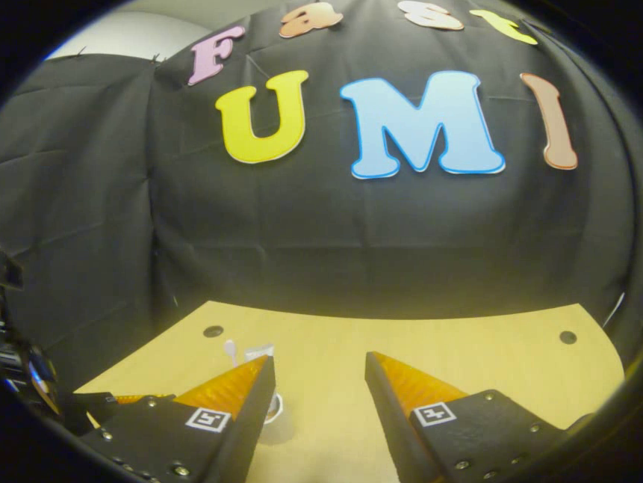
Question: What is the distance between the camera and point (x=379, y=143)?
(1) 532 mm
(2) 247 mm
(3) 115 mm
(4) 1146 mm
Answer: (1)

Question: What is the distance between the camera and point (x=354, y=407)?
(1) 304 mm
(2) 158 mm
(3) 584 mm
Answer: (1)

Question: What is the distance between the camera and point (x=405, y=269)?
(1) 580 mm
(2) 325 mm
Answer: (1)

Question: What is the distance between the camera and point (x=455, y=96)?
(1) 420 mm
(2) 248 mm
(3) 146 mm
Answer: (1)

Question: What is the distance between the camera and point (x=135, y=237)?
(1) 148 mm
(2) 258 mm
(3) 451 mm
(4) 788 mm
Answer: (4)

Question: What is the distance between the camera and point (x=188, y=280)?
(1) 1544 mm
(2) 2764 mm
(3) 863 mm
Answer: (3)

